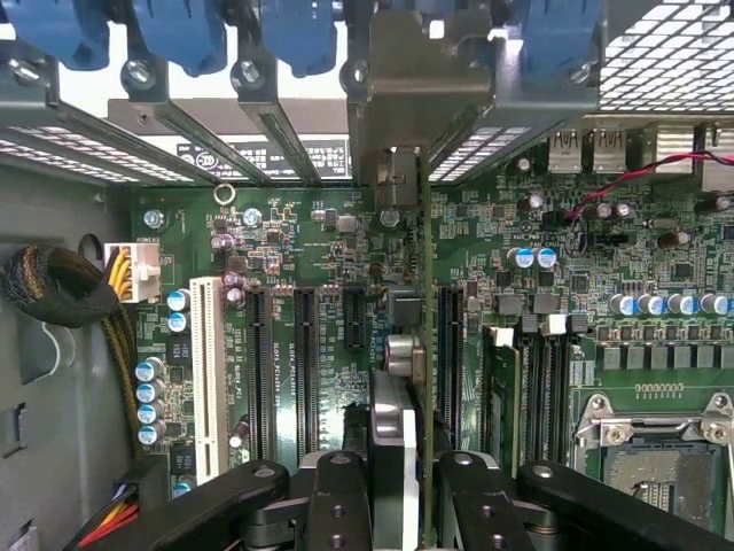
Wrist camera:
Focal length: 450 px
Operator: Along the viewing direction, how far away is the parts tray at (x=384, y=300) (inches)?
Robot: Not in view.
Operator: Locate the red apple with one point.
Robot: Not in view.
Operator: What's the distance from my viewpoint to the motherboard at (x=310, y=230) (inches)?
Robot: Around 7.6 in.
